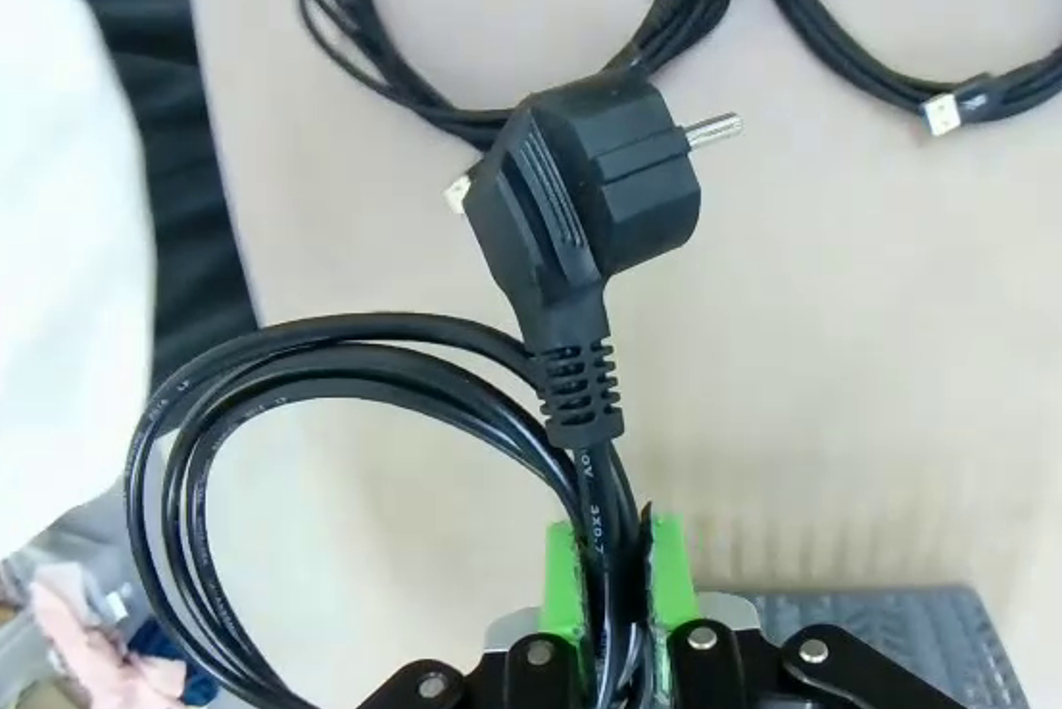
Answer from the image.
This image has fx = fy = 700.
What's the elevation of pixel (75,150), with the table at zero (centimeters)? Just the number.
5.5
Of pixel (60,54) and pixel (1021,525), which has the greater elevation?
pixel (60,54)
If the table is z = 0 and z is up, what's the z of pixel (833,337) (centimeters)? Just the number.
0.0
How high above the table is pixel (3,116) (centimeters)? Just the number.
8.9
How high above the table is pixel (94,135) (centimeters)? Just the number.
4.3
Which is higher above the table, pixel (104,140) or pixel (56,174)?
pixel (56,174)
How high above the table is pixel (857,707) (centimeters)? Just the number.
20.7
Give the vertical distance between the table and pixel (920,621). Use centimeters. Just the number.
2.6
